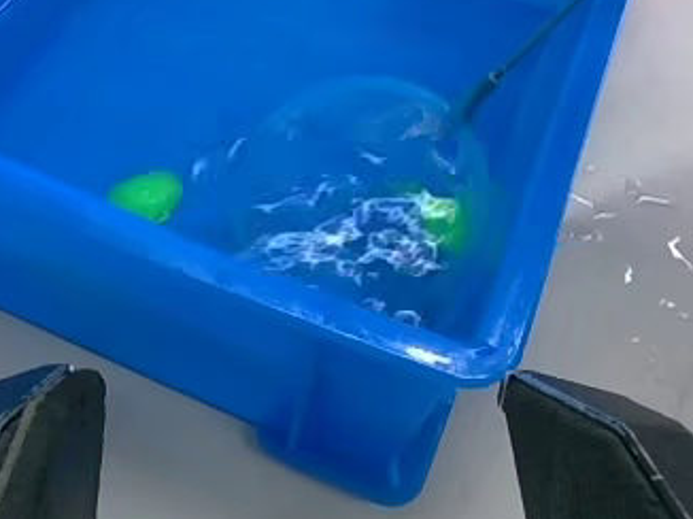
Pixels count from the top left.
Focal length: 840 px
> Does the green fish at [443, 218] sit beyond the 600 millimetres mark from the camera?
No
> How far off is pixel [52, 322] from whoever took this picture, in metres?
0.221 metres.
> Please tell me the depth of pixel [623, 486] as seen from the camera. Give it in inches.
It's 2.7 inches away.
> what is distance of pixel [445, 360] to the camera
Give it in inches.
It's 6.4 inches away.
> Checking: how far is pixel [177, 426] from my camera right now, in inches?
It's 8.6 inches away.
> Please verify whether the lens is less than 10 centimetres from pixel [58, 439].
Yes
